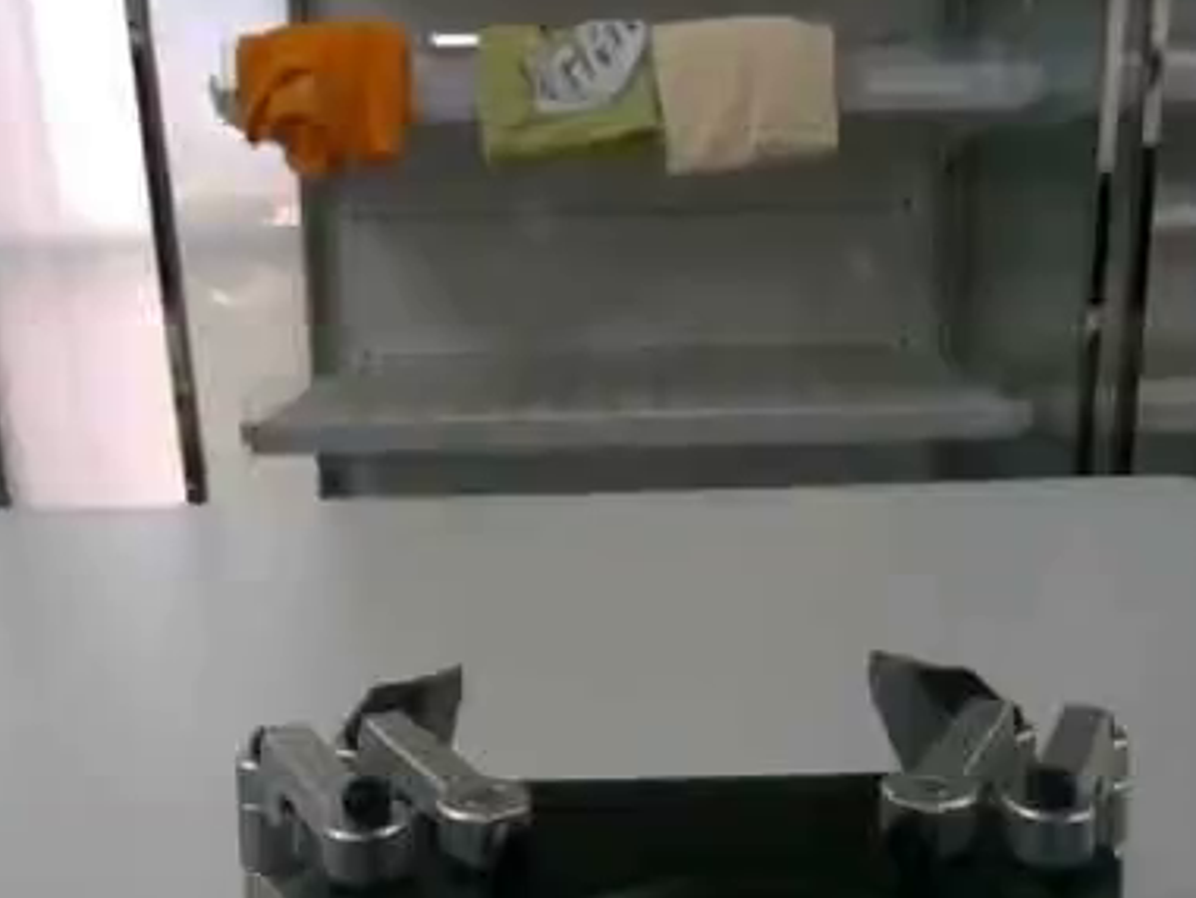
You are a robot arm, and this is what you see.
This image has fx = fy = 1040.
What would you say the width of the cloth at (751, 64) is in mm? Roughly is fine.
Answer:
About 187 mm
